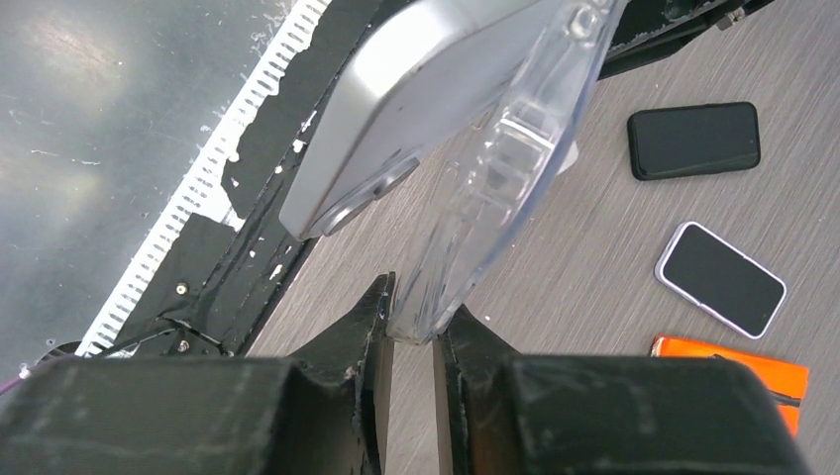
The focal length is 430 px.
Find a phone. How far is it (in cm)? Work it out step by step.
Location: (724, 282)
Edges: (702, 309), (739, 252)
Apparent size = √((739 − 702)² + (309 − 252)²) = 68 px
Actual size ≈ 7.8 cm
Depth = focal length × actual size ÷ apparent size = 430 × 7.8 ÷ 68 = 49.3 cm
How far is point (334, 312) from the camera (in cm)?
43.1
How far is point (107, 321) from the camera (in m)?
0.40
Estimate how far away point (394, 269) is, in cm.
43.7
